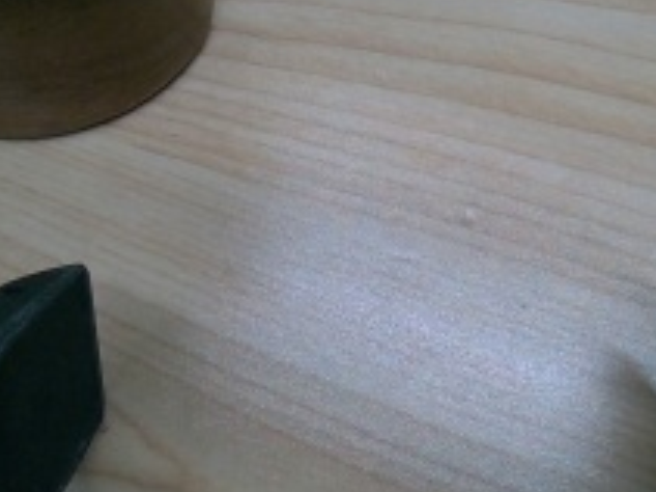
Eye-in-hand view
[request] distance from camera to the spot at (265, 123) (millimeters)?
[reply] 125 millimeters
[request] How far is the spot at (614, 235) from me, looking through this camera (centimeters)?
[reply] 11.3 centimeters
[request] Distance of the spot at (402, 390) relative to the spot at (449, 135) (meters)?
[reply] 0.049 meters
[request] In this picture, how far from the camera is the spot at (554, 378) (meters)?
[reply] 0.101 meters
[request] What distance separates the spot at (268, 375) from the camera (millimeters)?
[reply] 101 millimeters
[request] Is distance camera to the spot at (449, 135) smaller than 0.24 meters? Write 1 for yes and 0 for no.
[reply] 1
